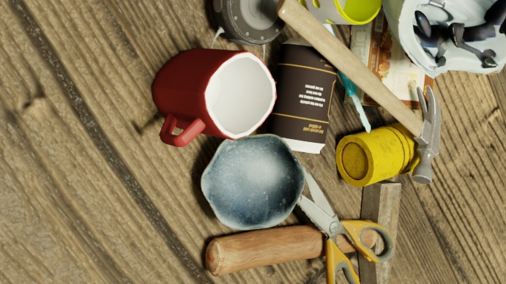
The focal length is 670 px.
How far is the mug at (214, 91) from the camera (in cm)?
68.3
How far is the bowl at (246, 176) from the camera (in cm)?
75.0
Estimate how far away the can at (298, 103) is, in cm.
79.6
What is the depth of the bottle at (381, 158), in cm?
92.5
